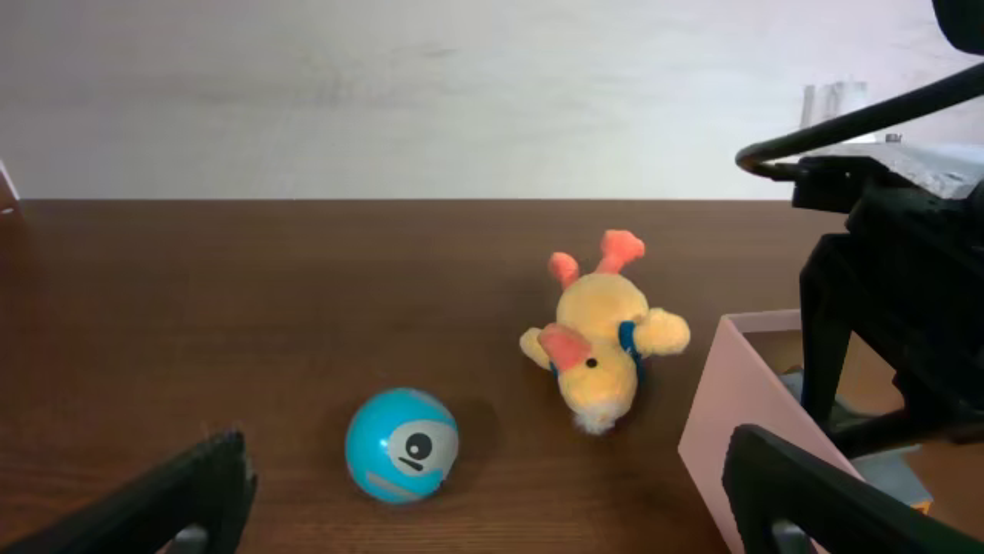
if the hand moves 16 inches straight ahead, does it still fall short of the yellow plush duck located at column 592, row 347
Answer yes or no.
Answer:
No
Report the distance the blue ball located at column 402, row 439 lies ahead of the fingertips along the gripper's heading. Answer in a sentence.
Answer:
The forward distance from the fingertips along the tool axis to the blue ball located at column 402, row 439 is 4.4 inches.
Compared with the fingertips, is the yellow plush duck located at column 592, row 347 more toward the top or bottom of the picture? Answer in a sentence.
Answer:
The yellow plush duck located at column 592, row 347 is closer to the top edge than the fingertips.
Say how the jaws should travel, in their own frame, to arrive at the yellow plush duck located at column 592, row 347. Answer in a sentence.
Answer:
The hand-frame displacement from the fingertips to the yellow plush duck located at column 592, row 347 is 2.4 inches to the right, 4.1 inches down and 7.5 inches forward.
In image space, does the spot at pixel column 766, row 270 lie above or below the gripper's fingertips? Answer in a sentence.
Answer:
In the 2D image, the spot at pixel column 766, row 270 is above the gripper's fingertips.
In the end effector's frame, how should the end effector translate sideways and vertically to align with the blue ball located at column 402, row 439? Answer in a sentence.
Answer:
In the gripper frame, pointing the fingers straight at the blue ball located at column 402, row 439 calls for a shift of 1.7 inches to the left and 4.1 inches down.
